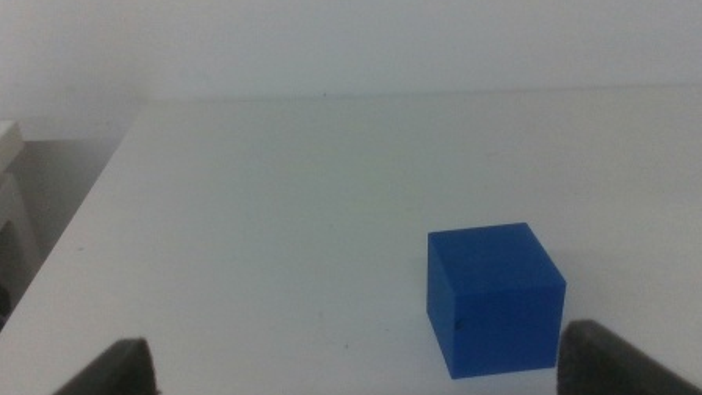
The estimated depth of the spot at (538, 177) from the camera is 497 mm.
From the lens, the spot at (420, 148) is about 547 mm away.
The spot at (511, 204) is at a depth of 467 mm.
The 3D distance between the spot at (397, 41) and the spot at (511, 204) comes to 217 mm.
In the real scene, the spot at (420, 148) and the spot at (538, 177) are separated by 95 mm, point to point.
